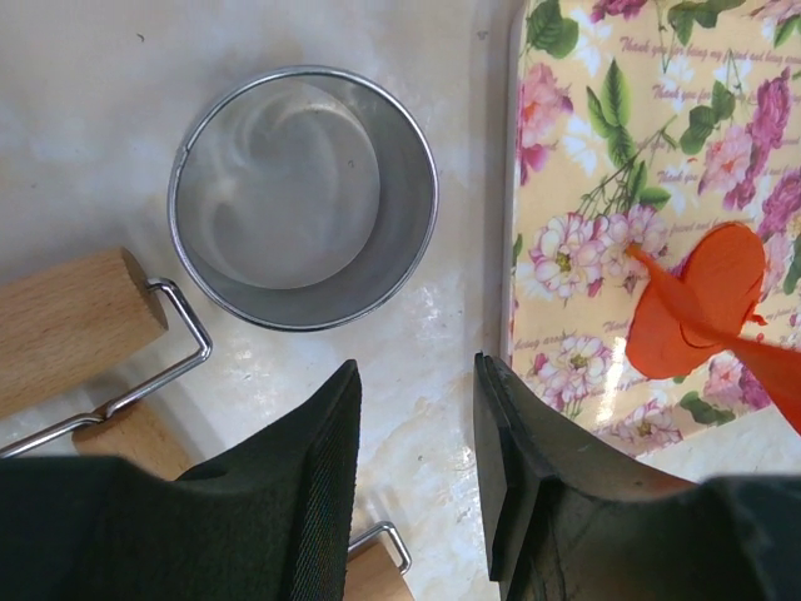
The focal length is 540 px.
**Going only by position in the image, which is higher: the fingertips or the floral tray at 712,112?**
The floral tray at 712,112

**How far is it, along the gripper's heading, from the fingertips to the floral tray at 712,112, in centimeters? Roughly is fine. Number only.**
14

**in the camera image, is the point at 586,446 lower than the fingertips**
Yes

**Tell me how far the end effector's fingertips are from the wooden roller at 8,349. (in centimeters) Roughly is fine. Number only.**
10

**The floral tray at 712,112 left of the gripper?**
No

